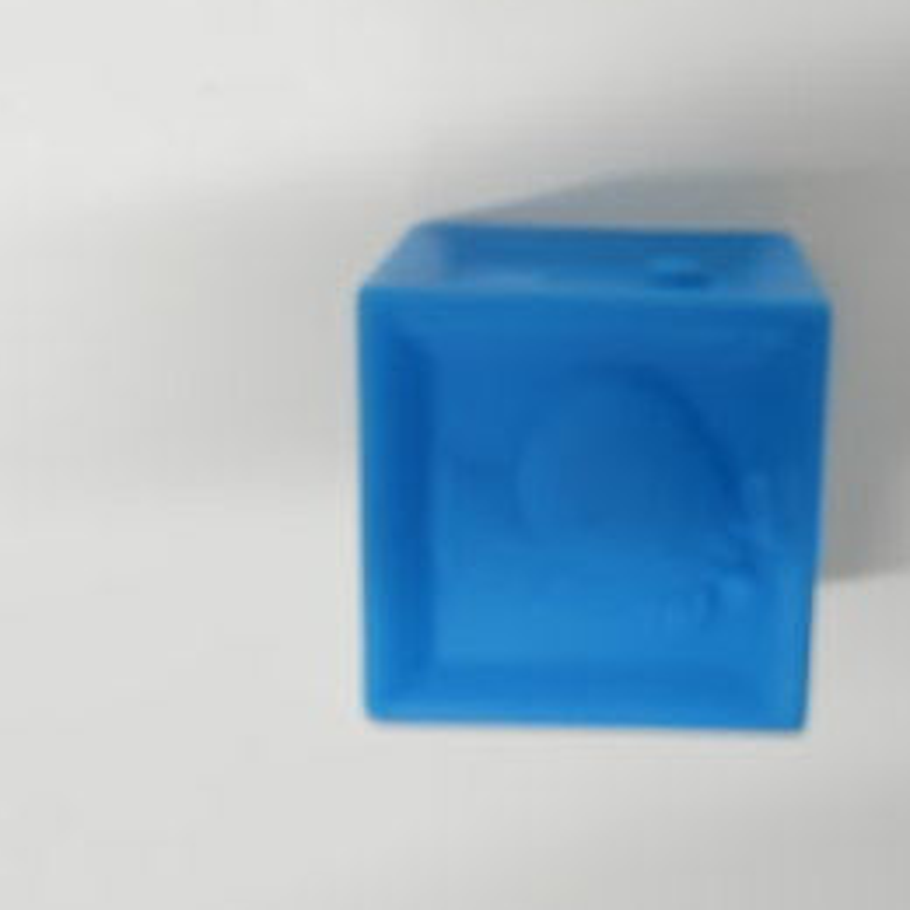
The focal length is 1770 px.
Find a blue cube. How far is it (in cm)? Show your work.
Location: (593, 404)
Edges: (361, 468), (820, 480)
Size in pixels = √((820 - 361)² + (480 - 468)²) = 459 px
Physical size ≈ 5.2 cm
Depth = focal length × physical size / size in pixels = 1770 × 5.2 / 459 = 20.1 cm
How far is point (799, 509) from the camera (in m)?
0.202
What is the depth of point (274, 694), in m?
0.263
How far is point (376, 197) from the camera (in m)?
0.242
